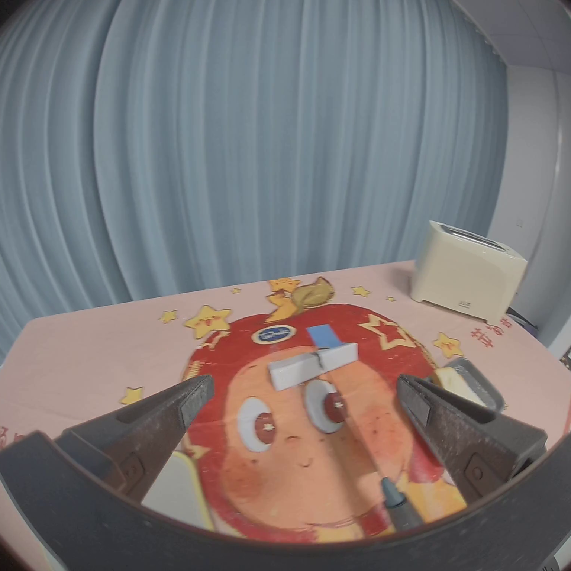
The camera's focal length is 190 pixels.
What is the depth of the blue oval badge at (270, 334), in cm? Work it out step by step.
True span ≈ 7.0 cm
Edge pixels: (252, 338), (296, 330)
Span in pixels = √((296 - 252)² + (338 - 330)²) = 45 px
Distance = focal length × true span / span in pixels = 190 × 7.0 / 45 = 29.6 cm
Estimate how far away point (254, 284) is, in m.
0.412
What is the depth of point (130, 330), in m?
0.269
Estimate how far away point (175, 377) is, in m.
0.214
